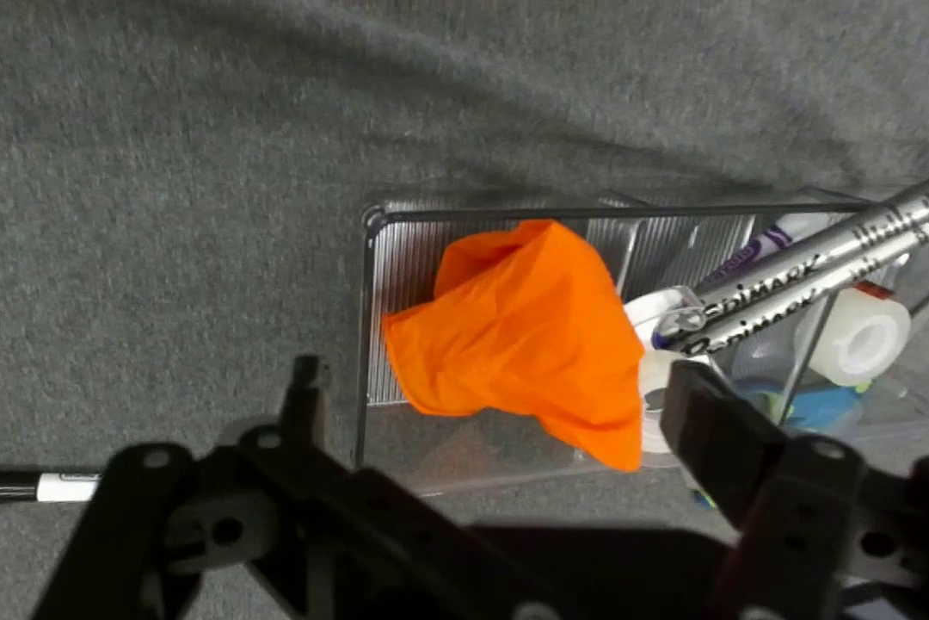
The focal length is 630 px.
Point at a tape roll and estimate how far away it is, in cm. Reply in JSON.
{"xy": [862, 340], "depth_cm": 35.0}
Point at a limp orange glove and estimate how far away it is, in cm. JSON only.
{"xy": [523, 336], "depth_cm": 24.0}
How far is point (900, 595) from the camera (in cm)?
11.2
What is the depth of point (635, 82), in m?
0.272
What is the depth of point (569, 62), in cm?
26.0
